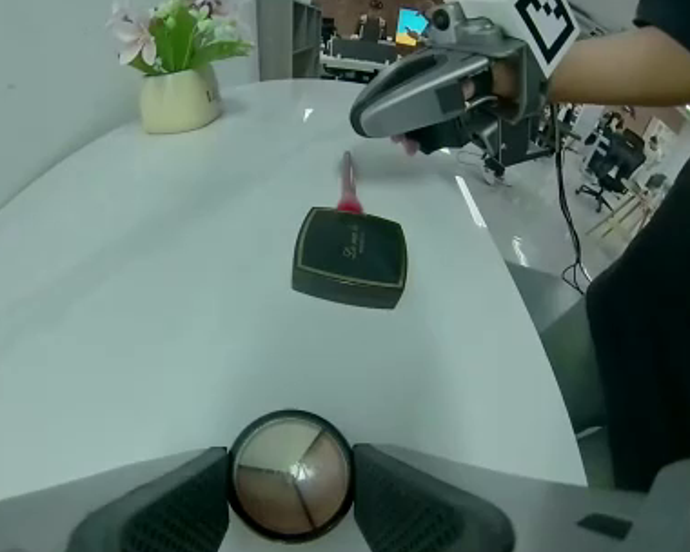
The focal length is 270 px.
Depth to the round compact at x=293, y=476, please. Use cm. 8.2cm.
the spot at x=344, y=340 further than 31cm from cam No.
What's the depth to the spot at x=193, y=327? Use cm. 13.0cm.
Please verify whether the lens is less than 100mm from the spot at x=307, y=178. No.
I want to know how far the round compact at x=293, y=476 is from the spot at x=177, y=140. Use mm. 376mm.
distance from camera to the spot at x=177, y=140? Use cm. 29.2cm.
